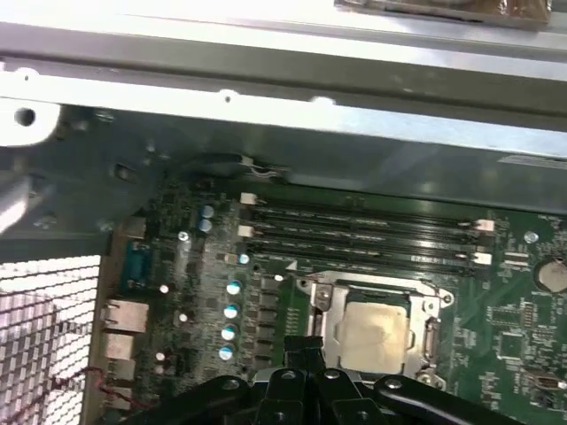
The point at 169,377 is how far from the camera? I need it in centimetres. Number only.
22.6

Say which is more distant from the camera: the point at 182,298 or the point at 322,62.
point at 182,298

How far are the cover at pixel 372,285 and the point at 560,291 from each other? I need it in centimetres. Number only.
12.4

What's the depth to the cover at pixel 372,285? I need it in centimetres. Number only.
22.7

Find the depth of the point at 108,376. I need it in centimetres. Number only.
21.2

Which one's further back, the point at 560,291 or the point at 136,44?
point at 560,291

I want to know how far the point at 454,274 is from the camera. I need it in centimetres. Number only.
22.8

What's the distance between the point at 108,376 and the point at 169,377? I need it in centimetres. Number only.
3.6

